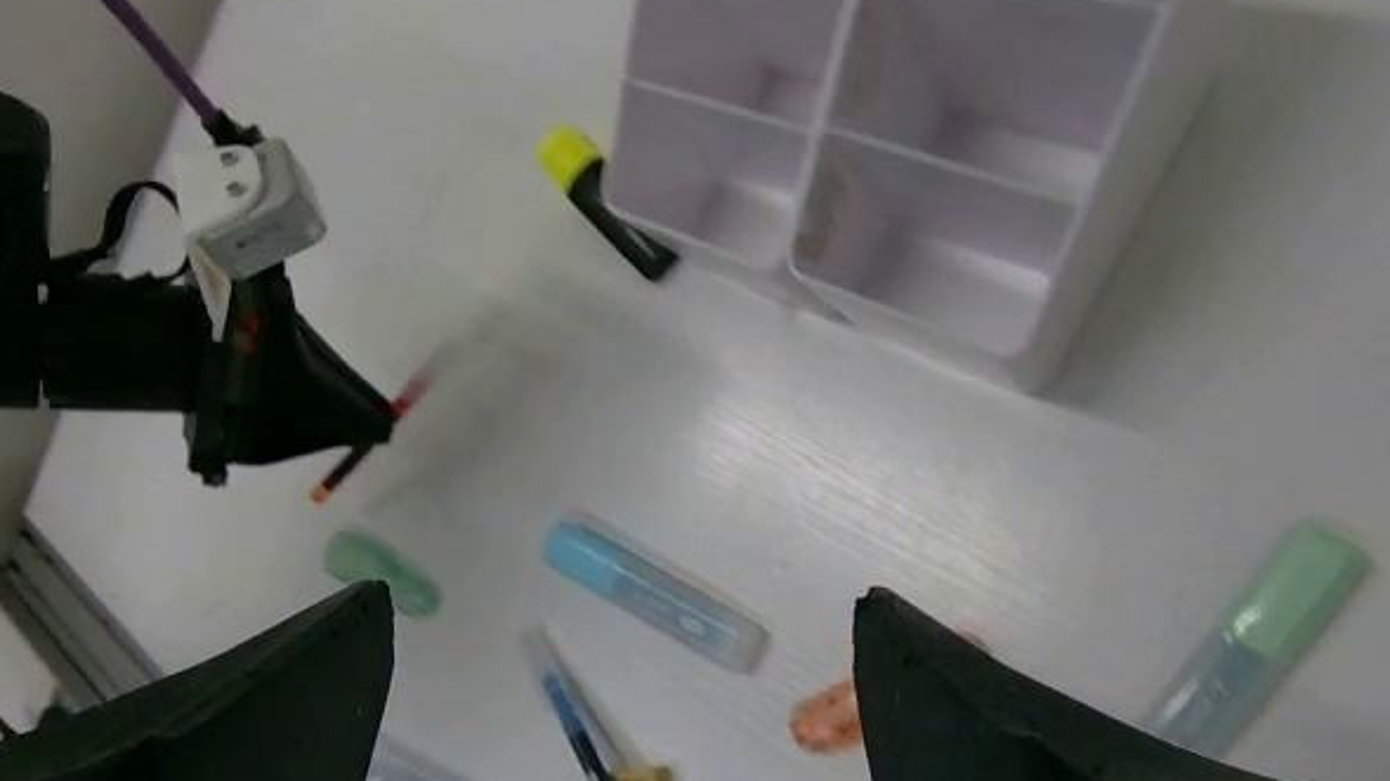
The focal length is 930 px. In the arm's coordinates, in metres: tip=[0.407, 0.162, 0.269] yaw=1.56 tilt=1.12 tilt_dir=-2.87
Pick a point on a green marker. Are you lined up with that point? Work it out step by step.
Green marker: at (1313, 574)
Going straight down, the gripper lands at: (963, 632)
Gap right in the image: about 0.117 m
Gap up in the image: about 0.018 m
Image right, in the arm's axes = (cos(yaw), sin(yaw)) = (cos(1.56), sin(1.56)) = (0.011, 1.000)
Image up, in the arm's axes = (-sin(yaw), cos(yaw)) = (-1.000, 0.011)
Move = gap right * image right + gap up * image up = 0.117 * (0.011, 1.000) + 0.018 * (-1.000, 0.011) = (-0.017, 0.117) m
Goal = tip + move = (0.407, 0.162) + (-0.017, 0.117) = (0.390, 0.279) m
Length of the move = sqrt((-0.017)^2 + 0.117^2) = 0.118 m
Lined up (within 0.02 m)? 0.118 >= 0.02, so no
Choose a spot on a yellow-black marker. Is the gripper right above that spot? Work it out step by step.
Yellow-black marker: at (569, 156)
Going straight down, the gripper lands at: (963, 632)
Gap right in the image: about -0.181 m
Gap up in the image: about 0.245 m
Image right, in the arm's axes = (cos(yaw), sin(yaw)) = (cos(1.56), sin(1.56)) = (0.011, 1.000)
Image up, in the arm's axes = (-sin(yaw), cos(yaw)) = (-1.000, 0.011)
Move = gap right * image right + gap up * image up = -0.181 * (0.011, 1.000) + 0.245 * (-1.000, 0.011) = (-0.247, -0.178) m
Goal = tip + move = (0.407, 0.162) + (-0.247, -0.178) = (0.160, -0.016) m
Length of the move = sqrt((-0.247)^2 + (-0.178)^2) = 0.304 m
Lined up (within 0.02 m)? 0.304 >= 0.02, so no
